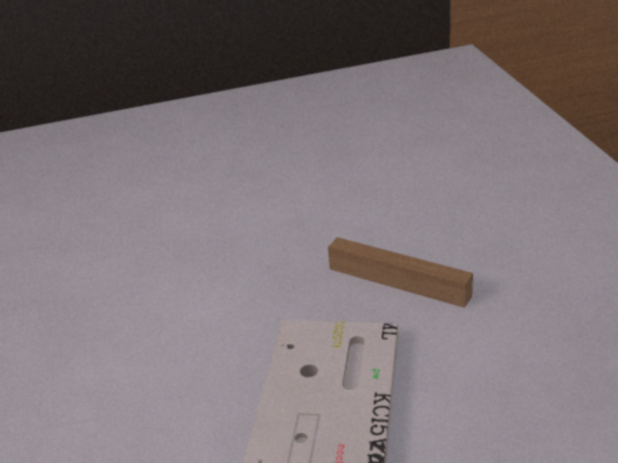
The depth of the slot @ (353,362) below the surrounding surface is 5 mm.
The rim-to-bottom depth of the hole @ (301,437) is 4 mm.
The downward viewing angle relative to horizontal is 34°.
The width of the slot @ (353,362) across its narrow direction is 9 mm.
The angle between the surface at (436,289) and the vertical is 0°.
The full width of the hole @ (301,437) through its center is 7 mm.
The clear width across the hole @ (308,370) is 10 mm.
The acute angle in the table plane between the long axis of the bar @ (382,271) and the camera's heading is 56°.
